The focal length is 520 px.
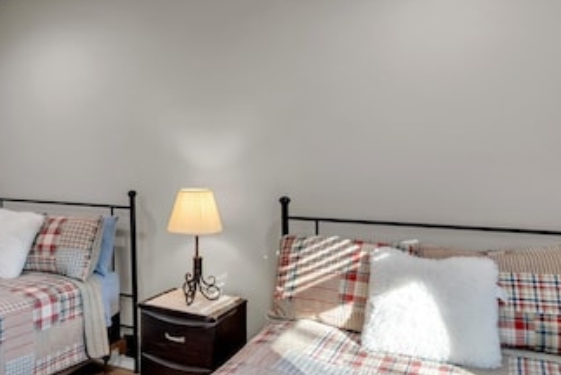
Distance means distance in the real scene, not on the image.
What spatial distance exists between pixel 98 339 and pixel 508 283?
217 centimetres

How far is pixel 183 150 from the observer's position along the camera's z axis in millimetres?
3182

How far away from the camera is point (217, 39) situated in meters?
3.07

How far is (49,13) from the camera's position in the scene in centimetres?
350

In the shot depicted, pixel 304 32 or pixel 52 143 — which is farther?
pixel 52 143

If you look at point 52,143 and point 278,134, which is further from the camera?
point 52,143

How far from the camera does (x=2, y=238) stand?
298 centimetres

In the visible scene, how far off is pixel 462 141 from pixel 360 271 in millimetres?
802

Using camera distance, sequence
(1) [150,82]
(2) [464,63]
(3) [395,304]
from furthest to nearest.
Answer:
1. (1) [150,82]
2. (2) [464,63]
3. (3) [395,304]

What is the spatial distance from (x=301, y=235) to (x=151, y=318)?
0.93 metres

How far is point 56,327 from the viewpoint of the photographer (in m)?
2.72

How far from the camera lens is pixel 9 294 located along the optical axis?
258 cm

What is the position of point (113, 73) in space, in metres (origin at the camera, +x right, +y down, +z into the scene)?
(-1.13, -0.77, 3.33)

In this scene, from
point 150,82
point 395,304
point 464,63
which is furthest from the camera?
point 150,82

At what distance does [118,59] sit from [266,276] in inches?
67.5

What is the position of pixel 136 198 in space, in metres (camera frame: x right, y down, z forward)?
(-0.96, 0.07, 3.31)

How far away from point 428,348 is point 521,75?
1.31m

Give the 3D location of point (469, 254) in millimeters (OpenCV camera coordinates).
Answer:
(798, 289, 2469)

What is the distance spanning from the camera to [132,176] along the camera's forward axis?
3.31 meters

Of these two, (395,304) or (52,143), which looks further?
(52,143)

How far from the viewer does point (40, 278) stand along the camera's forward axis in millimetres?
2904

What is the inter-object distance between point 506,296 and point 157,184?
6.53 feet

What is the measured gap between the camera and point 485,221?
2636 millimetres
